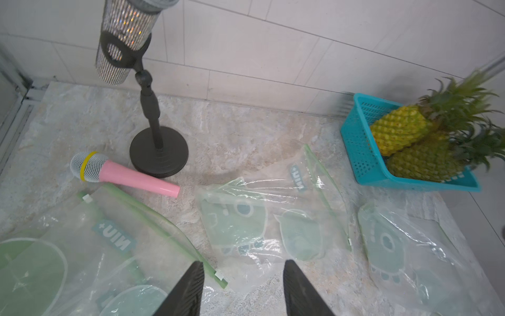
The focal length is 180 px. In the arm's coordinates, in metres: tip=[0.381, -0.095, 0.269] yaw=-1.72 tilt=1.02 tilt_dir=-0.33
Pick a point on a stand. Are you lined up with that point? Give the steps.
Stand: pixel (158, 147)
Going straight down, the gripper lands at: (204, 272)
Offset right in the image ≈ -0.116 m
Offset up in the image ≈ 0.203 m
Image right, in the arm's axes = (cos(yaw), sin(yaw)) = (cos(-1.72), sin(-1.72)) = (-0.149, -0.989)
Image up, in the arm's axes = (-sin(yaw), cos(yaw)) = (0.989, -0.149)
Move = offset right * image right + offset up * image up = -0.116 * (-0.149, -0.989) + 0.203 * (0.989, -0.149) = (0.218, 0.084) m
New position = tip + move = (0.381, -0.095) + (0.218, 0.084) = (0.599, -0.011) m
Length of the move = sqrt(0.218^2 + 0.084^2) = 0.234 m
Lined up (within 0.02 m)? 0.234 >= 0.02, so no
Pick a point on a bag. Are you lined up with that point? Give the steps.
Bag: pixel (100, 257)
Going straight down, the gripper lands at: (204, 272)
Offset right in the image ≈ -0.161 m
Offset up in the image ≈ 0.019 m
Image right, in the arm's axes = (cos(yaw), sin(yaw)) = (cos(-1.72), sin(-1.72)) = (-0.149, -0.989)
Image up, in the arm's axes = (-sin(yaw), cos(yaw)) = (0.989, -0.149)
Move = offset right * image right + offset up * image up = -0.161 * (-0.149, -0.989) + 0.019 * (0.989, -0.149) = (0.043, 0.156) m
New position = tip + move = (0.381, -0.095) + (0.043, 0.156) = (0.424, 0.061) m
Length of the move = sqrt(0.043^2 + 0.156^2) = 0.162 m
Lined up (within 0.02 m)? 0.162 >= 0.02, so no
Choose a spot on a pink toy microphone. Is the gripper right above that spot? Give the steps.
Pink toy microphone: pixel (92, 167)
Going straight down, the gripper lands at: (204, 272)
Offset right in the image ≈ -0.201 m
Offset up in the image ≈ 0.140 m
Image right, in the arm's axes = (cos(yaw), sin(yaw)) = (cos(-1.72), sin(-1.72)) = (-0.149, -0.989)
Image up, in the arm's axes = (-sin(yaw), cos(yaw)) = (0.989, -0.149)
Move = offset right * image right + offset up * image up = -0.201 * (-0.149, -0.989) + 0.140 * (0.989, -0.149) = (0.168, 0.178) m
New position = tip + move = (0.381, -0.095) + (0.168, 0.178) = (0.549, 0.083) m
Length of the move = sqrt(0.168^2 + 0.178^2) = 0.245 m
Lined up (within 0.02 m)? 0.245 >= 0.02, so no
